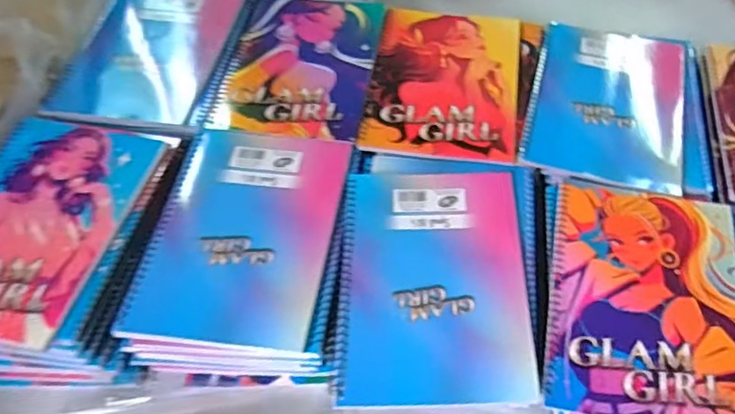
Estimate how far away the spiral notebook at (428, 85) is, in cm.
61.5
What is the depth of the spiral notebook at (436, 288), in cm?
48.2
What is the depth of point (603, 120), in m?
0.595
